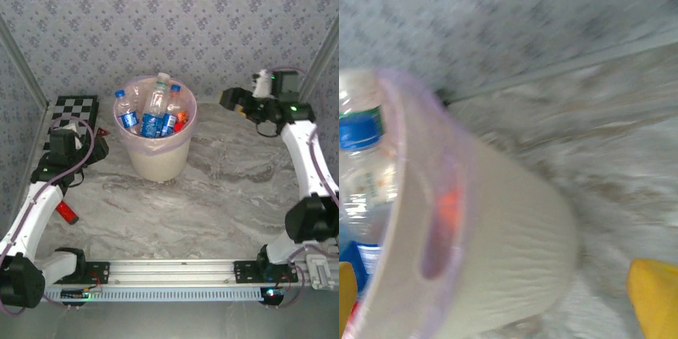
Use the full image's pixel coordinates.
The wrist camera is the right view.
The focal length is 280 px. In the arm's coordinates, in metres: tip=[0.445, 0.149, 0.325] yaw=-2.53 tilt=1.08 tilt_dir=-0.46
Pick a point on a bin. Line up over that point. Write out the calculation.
Bin: at (502, 240)
Going straight down, the gripper lands at: (677, 288)
Offset right in the picture ~ -0.087 m
Offset up in the picture ~ 0.039 m
Picture right, in the arm's axes = (cos(yaw), sin(yaw)) = (cos(-2.53), sin(-2.53)) = (-0.819, -0.574)
Picture up, in the arm's axes = (-sin(yaw), cos(yaw)) = (0.574, -0.819)
Move = offset right * picture right + offset up * picture up = -0.087 * (-0.819, -0.574) + 0.039 * (0.574, -0.819) = (0.094, 0.018) m
Target = tip + move = (0.445, 0.149) + (0.094, 0.018) = (0.539, 0.167) m
Distance to move = sqrt(0.094**2 + 0.018**2) = 0.096 m
Lined up before moving (within 0.02 m)? 0.096 >= 0.02, so no
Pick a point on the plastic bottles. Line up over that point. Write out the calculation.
Plastic bottles: at (354, 162)
Going straight down, the gripper lands at: (677, 288)
Offset right in the picture ~ -0.138 m
Offset up in the picture ~ 0.089 m
Picture right, in the arm's axes = (cos(yaw), sin(yaw)) = (cos(-2.53), sin(-2.53)) = (-0.819, -0.574)
Picture up, in the arm's axes = (-sin(yaw), cos(yaw)) = (0.574, -0.819)
Move = offset right * picture right + offset up * picture up = -0.138 * (-0.819, -0.574) + 0.089 * (0.574, -0.819) = (0.164, 0.006) m
Target = tip + move = (0.445, 0.149) + (0.164, 0.006) = (0.609, 0.155) m
Distance to move = sqrt(0.164**2 + 0.006**2) = 0.164 m
Lined up before moving (within 0.02 m)? 0.164 >= 0.02, so no
